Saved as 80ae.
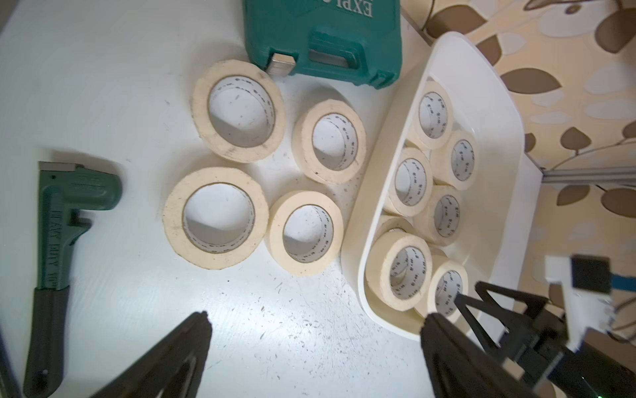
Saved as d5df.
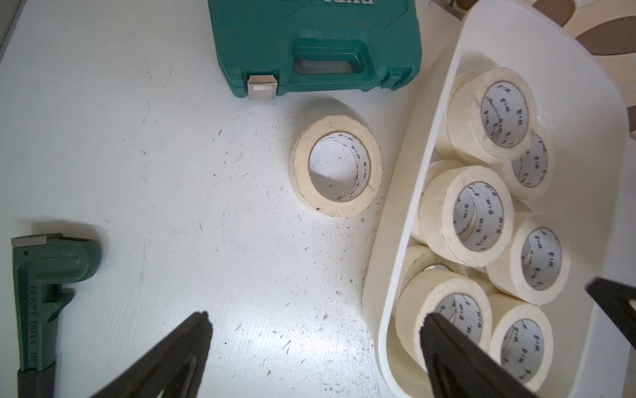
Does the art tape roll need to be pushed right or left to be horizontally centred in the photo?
left
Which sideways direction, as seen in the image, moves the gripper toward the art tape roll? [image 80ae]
left
